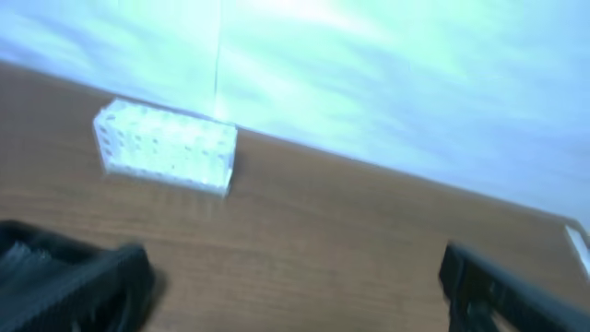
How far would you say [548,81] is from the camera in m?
0.466

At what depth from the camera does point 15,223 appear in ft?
1.047

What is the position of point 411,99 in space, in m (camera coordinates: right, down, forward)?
(0.201, -0.119, 0.512)

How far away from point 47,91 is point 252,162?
1.325 feet

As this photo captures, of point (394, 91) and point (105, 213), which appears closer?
point (105, 213)

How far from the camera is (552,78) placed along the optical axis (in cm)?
46.3

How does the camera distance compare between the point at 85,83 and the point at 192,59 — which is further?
the point at 85,83

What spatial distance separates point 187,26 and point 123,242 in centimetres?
34.7

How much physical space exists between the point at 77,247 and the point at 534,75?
66.2cm

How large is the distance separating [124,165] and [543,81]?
25.46 inches

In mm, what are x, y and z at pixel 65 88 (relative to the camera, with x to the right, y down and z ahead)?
(-434, -153, 571)

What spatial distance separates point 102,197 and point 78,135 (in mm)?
153

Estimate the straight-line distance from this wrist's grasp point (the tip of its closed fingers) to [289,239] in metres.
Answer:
0.339

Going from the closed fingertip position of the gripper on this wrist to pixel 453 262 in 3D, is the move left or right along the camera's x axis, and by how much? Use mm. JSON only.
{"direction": "right", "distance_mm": 48}

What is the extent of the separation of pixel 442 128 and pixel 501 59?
134 mm

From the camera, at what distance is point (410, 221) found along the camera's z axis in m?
0.517

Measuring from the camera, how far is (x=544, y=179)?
57.4 cm

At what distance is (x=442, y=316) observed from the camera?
0.393 metres

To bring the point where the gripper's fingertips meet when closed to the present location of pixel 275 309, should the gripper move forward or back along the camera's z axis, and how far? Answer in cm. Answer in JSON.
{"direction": "forward", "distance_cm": 25.2}

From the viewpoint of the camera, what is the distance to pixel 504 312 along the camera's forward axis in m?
0.069

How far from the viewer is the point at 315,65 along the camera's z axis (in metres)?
0.501

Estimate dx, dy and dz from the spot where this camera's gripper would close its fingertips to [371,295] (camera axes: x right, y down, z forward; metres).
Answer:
(0.101, 0.135, 0.294)

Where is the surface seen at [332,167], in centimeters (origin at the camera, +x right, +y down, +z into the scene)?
(7.4, -0.3, 57.9)

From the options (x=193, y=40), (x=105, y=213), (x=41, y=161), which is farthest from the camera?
(x=193, y=40)

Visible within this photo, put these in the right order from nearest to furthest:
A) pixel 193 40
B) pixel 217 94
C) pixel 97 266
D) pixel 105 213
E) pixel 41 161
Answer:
pixel 97 266, pixel 105 213, pixel 41 161, pixel 193 40, pixel 217 94

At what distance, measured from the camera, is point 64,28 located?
520 millimetres
